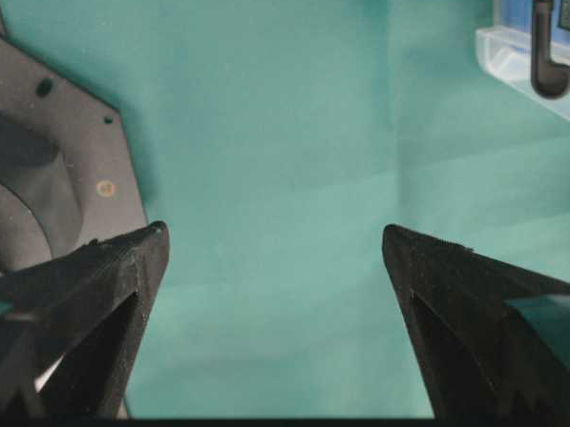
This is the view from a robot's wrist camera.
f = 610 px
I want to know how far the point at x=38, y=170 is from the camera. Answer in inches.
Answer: I'd estimate 14.9 inches.
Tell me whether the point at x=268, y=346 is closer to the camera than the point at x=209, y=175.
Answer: no
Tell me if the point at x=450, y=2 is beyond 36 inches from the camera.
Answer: no
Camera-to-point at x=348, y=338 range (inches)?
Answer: 19.8 inches or so.
